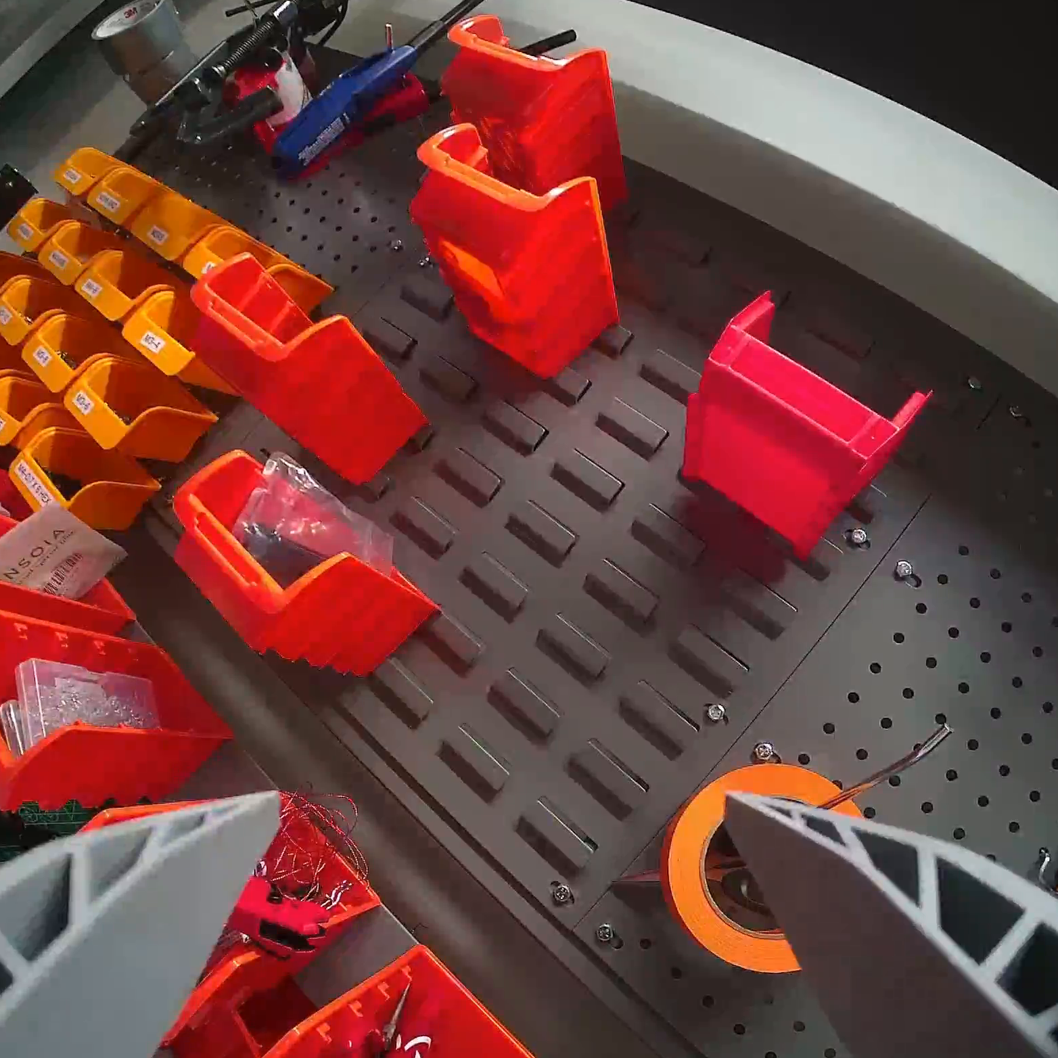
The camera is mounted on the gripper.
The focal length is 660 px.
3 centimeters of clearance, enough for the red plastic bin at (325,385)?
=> no
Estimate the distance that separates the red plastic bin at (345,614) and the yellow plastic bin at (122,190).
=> ~54.3 centimeters
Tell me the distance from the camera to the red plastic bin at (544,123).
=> ~39.8 centimeters
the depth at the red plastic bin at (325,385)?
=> ~39.8 centimeters
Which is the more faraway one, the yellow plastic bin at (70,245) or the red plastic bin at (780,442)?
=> the yellow plastic bin
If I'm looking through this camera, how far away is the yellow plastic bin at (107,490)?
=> ~50.2 centimeters
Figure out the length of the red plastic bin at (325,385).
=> ~17.0 centimeters
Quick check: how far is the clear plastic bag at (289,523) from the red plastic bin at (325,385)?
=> ~9.0 centimeters
